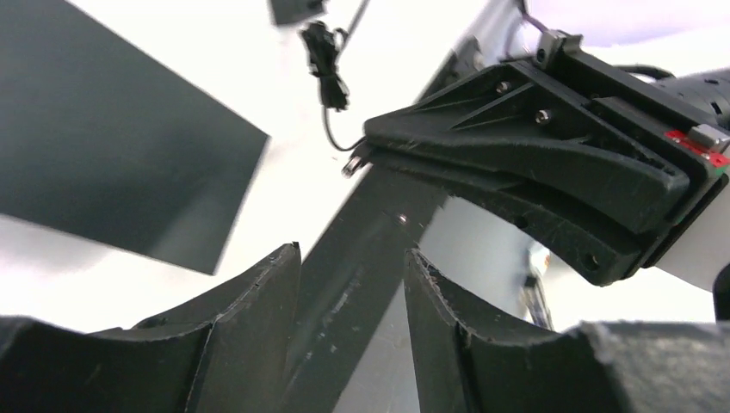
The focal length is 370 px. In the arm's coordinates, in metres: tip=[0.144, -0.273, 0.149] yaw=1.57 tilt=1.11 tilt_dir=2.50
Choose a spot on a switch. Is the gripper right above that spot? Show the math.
Switch: pixel (111, 146)
Where the gripper would land: (209, 227)
Gap right in the picture ≈ -0.050 m
Gap up in the picture ≈ 0.046 m
Picture right, in the arm's axes = (cos(yaw), sin(yaw)) = (cos(1.57), sin(1.57)) = (0.001, 1.000)
Picture up, in the arm's axes = (-sin(yaw), cos(yaw)) = (-1.000, 0.001)
Move = gap right · picture right + gap up · picture up = -0.050 · (0.001, 1.000) + 0.046 · (-1.000, 0.001) = (-0.046, -0.050) m
Goal = tip + move = (0.144, -0.273) + (-0.046, -0.050) = (0.098, -0.323) m
Distance to move = √((-0.046)² + (-0.050)²) = 0.068 m
Lined up (within 0.02 m)? 0.068 ≥ 0.02, so no
